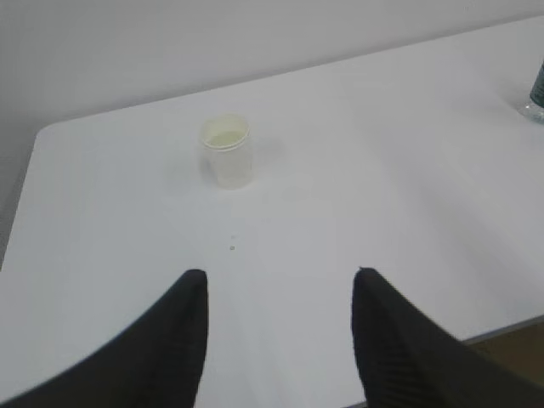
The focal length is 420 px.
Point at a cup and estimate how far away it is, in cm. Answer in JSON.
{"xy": [233, 159], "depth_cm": 54.0}
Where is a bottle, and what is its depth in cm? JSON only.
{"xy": [533, 110], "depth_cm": 62.0}
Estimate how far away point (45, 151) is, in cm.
70.1
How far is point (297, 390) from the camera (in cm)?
38.7
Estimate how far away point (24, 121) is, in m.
0.761
